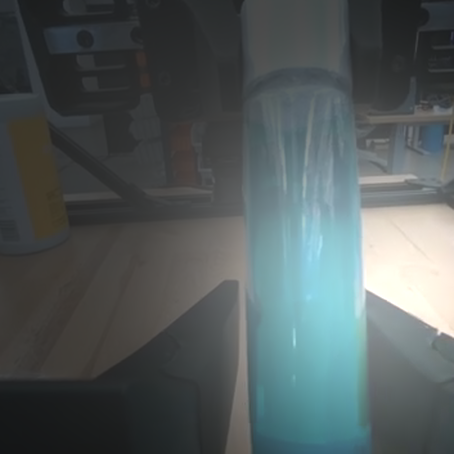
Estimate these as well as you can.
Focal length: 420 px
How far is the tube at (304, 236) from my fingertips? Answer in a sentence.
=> The tube at (304, 236) sits 3.6 centimeters from the gripper's fingertips.
